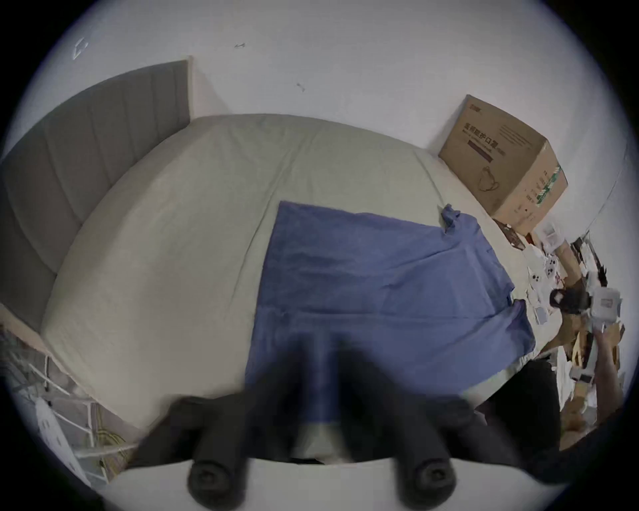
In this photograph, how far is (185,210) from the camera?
0.311 metres

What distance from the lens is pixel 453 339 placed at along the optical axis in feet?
0.846

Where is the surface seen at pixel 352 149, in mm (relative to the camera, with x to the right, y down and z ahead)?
(117, -387, 611)

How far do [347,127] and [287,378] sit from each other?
1033mm

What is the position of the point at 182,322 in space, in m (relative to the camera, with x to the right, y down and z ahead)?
(-0.186, 0.090, 0.203)

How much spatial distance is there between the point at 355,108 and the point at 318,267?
0.954 m

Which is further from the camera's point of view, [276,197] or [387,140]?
[387,140]

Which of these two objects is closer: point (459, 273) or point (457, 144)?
point (459, 273)

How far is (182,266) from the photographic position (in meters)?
0.247

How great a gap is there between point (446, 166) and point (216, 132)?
1189mm

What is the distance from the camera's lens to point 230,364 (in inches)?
7.52

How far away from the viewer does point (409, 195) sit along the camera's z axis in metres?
0.494

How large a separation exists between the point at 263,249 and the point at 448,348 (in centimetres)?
35.5

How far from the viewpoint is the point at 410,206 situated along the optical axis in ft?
1.502

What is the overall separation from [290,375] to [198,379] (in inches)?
7.81

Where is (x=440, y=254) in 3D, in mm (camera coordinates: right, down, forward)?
(263, -5, 361)

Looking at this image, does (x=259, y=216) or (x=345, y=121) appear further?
(x=345, y=121)

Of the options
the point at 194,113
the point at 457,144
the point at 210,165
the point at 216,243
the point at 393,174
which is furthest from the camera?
the point at 457,144

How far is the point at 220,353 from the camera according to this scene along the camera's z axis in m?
0.196

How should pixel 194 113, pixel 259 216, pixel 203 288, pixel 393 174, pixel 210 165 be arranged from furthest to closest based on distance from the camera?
pixel 194 113 → pixel 393 174 → pixel 210 165 → pixel 259 216 → pixel 203 288

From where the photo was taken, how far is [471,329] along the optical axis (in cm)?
26.9

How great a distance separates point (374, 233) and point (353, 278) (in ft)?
0.390

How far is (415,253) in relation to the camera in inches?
13.64
